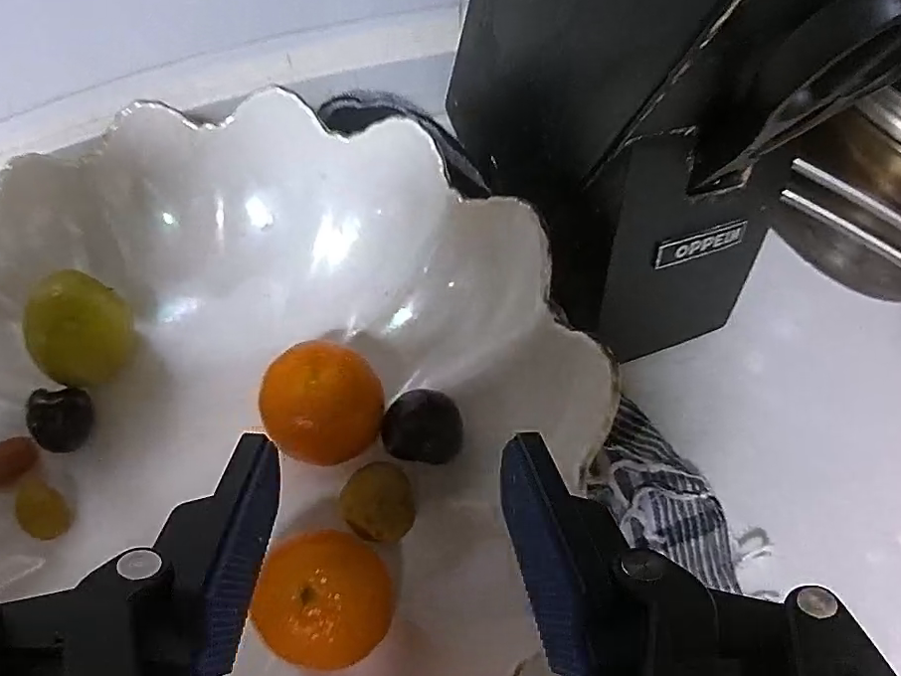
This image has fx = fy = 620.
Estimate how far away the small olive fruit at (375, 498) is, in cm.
20.4
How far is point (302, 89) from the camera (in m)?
0.303
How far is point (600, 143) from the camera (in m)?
0.167
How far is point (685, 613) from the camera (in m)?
0.064
